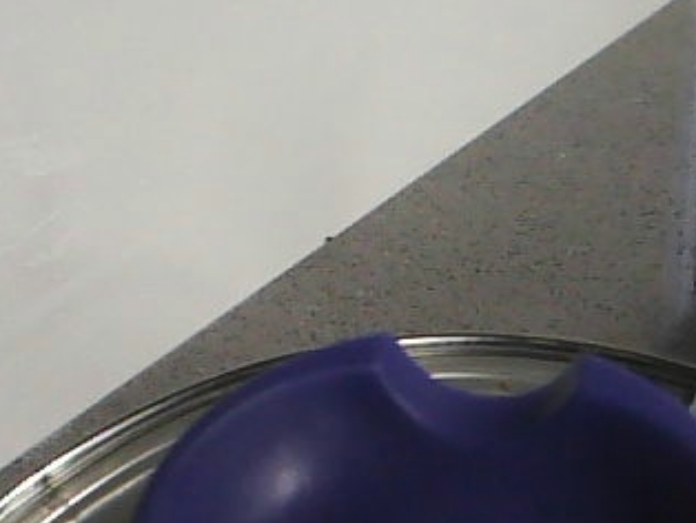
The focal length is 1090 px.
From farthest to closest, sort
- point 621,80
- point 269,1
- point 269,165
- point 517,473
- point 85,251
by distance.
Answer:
point 621,80
point 269,165
point 269,1
point 85,251
point 517,473

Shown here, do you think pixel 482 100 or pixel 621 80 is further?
pixel 621 80

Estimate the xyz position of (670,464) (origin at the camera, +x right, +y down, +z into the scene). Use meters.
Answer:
(0.027, 0.017, 0.094)

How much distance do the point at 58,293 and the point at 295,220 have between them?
12.7 cm

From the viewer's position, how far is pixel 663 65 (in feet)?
2.068

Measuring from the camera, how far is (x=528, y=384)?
0.635 feet

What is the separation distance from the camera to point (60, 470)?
182 millimetres

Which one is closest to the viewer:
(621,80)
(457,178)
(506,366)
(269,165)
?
(506,366)

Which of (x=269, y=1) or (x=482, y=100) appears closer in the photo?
(x=269, y=1)

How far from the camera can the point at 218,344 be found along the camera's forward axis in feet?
1.489

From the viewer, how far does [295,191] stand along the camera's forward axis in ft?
1.575

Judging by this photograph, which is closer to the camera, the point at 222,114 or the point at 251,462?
the point at 251,462

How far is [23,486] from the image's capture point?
0.179m

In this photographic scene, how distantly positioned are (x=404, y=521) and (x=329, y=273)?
1.279 feet

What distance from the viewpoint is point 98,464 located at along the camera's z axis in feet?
0.606

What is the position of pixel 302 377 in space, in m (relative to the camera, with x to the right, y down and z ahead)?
(-0.005, 0.012, 0.109)

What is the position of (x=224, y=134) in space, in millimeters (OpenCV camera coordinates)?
(-49, -51, 433)

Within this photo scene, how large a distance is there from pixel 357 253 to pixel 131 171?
0.134m

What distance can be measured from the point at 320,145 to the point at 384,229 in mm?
58

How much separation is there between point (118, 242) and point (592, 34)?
1.145 feet

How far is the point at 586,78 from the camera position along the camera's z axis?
0.626 metres

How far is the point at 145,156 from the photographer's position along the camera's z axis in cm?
40.4

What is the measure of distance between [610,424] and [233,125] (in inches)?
13.85
